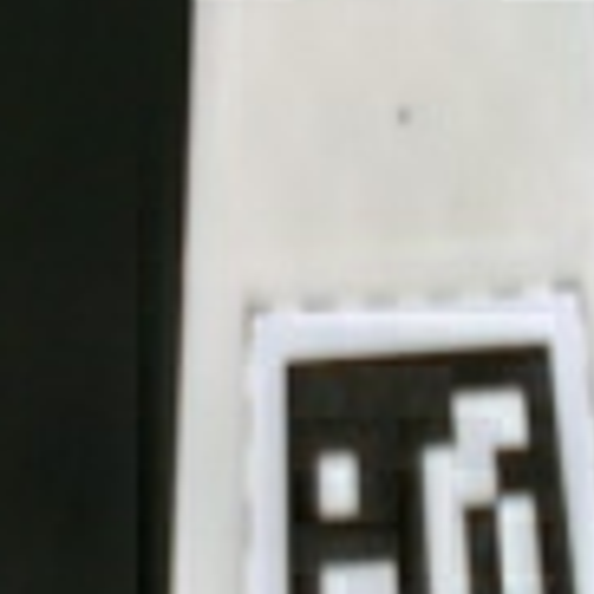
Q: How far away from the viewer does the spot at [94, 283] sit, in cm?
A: Approximately 18.1 centimeters.
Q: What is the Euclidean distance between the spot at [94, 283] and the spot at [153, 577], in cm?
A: About 3.2 centimeters, straight-line.
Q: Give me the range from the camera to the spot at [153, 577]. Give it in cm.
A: The depth is 16.9 centimeters.
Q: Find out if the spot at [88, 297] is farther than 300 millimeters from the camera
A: No.
